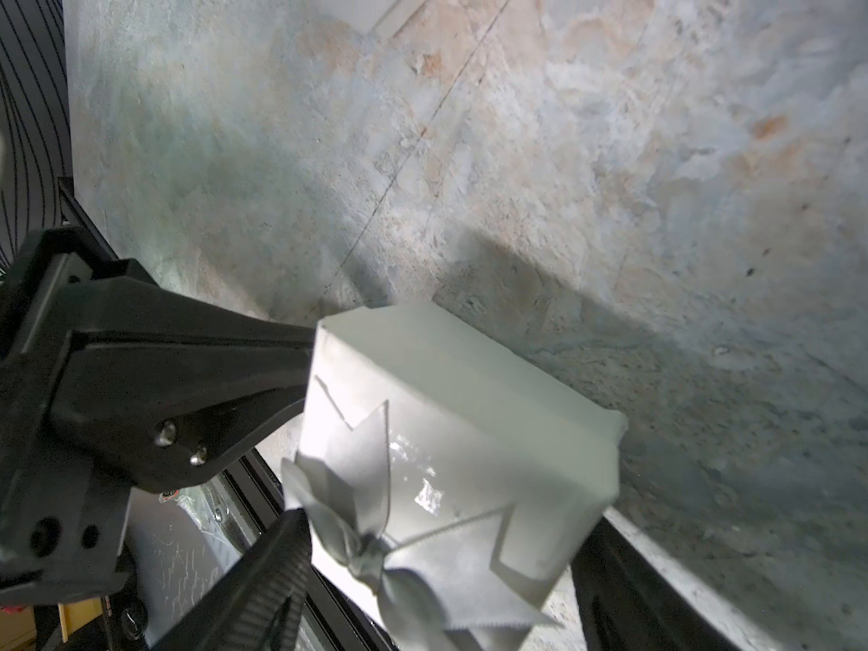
How far does the ribbon bow lie from the point of view of this shot? Answer in cm. A rough figure will do.
9 centimetres
